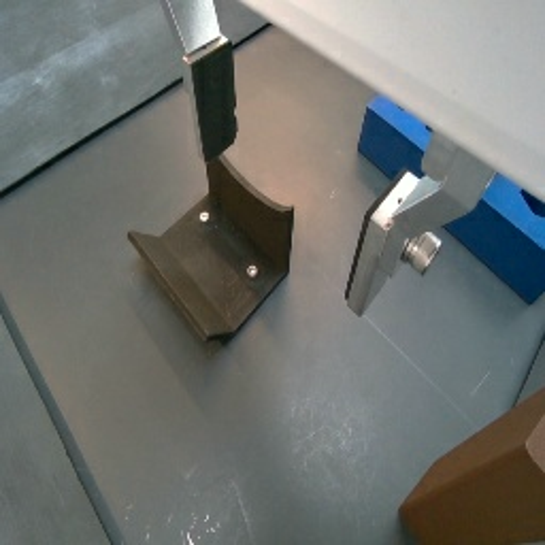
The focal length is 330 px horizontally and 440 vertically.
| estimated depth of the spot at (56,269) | 34.6 centimetres |
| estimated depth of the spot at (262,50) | 52.6 centimetres |
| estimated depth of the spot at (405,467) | 26.6 centimetres |
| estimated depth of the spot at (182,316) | 32.4 centimetres |
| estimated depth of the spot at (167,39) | 47.5 centimetres |
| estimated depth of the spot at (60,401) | 28.7 centimetres |
